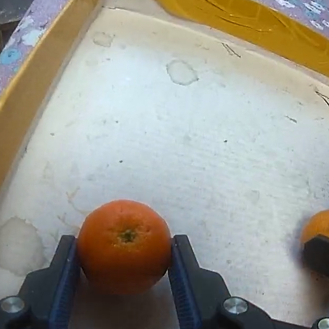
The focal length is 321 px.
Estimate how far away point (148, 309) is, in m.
0.12
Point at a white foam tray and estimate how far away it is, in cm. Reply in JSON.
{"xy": [180, 124], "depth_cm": 17.5}
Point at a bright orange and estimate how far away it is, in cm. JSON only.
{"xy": [125, 261], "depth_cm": 10.1}
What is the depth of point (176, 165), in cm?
16.0
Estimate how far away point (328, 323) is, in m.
0.06
